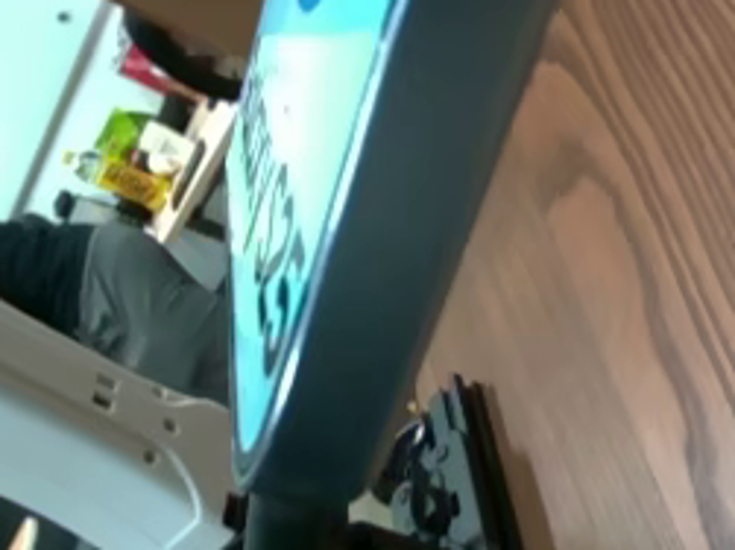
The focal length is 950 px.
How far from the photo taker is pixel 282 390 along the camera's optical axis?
0.052 metres

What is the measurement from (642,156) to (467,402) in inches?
6.35

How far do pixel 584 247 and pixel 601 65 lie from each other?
122 millimetres

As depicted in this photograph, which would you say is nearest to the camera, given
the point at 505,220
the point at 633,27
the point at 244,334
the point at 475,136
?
the point at 475,136

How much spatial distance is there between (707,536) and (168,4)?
640 millimetres

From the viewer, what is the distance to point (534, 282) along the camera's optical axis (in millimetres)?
550

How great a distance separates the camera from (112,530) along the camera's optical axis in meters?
0.347

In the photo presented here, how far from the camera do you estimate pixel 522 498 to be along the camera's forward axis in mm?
485

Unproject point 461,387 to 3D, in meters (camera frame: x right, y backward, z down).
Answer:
(0.052, -0.549, 0.065)

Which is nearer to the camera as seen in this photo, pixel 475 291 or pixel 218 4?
pixel 475 291

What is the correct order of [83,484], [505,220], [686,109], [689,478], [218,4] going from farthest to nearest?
1. [218,4]
2. [505,220]
3. [686,109]
4. [689,478]
5. [83,484]

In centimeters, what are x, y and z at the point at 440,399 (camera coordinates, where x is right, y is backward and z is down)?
(4.0, -55.2, 7.2)

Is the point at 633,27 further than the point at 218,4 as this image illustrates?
No

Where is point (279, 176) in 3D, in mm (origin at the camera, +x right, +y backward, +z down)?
(-6, -67, -7)

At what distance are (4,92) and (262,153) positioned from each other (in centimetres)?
289.8

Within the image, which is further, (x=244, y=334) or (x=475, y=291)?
(x=475, y=291)

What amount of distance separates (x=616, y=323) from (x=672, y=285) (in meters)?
0.035

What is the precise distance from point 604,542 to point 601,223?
17.3 centimetres

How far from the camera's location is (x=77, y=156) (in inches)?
101.36

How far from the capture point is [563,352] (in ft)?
1.649

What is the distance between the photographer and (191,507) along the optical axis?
1.133ft

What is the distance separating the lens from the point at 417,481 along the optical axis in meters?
0.512

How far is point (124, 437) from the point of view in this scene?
342 millimetres
